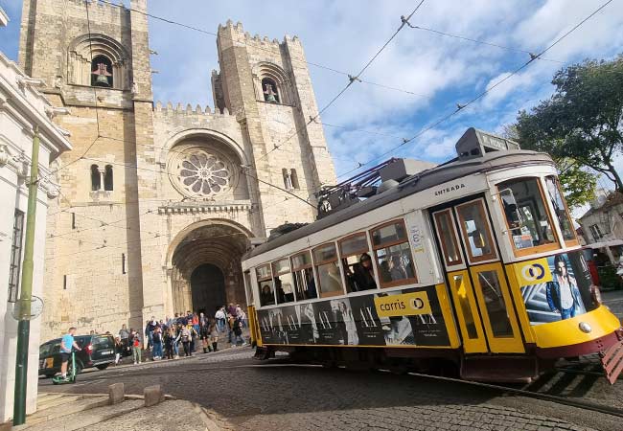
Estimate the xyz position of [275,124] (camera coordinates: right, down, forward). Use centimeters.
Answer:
(-245, -618, 2428)

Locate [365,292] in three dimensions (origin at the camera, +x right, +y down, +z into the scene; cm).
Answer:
(82, 117, 541)

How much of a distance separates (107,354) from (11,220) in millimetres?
8989

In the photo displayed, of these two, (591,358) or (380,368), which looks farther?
(380,368)

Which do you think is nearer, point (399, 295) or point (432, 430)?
point (432, 430)

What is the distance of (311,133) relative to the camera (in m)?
24.3

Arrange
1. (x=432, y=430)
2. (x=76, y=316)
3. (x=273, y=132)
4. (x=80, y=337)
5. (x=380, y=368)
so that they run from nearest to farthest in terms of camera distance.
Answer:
1. (x=432, y=430)
2. (x=380, y=368)
3. (x=80, y=337)
4. (x=76, y=316)
5. (x=273, y=132)

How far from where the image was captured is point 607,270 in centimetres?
1319

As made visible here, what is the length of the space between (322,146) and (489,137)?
64.1 feet

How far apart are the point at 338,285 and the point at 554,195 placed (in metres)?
3.27

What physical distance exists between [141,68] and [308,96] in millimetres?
10968

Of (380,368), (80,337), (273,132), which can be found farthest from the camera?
(273,132)

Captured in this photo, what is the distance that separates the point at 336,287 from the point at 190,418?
278 cm

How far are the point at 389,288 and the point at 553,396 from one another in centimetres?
213

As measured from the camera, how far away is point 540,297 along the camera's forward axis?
12.7 ft

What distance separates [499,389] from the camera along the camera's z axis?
4.10 metres

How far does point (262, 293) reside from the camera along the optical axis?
26.2ft

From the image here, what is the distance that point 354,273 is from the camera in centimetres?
562

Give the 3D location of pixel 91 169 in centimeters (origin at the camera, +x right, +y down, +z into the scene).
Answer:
(-1145, -242, 1853)

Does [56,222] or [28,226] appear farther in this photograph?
[56,222]

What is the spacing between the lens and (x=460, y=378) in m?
4.64

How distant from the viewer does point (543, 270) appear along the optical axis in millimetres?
3969

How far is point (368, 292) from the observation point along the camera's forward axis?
5.36 meters
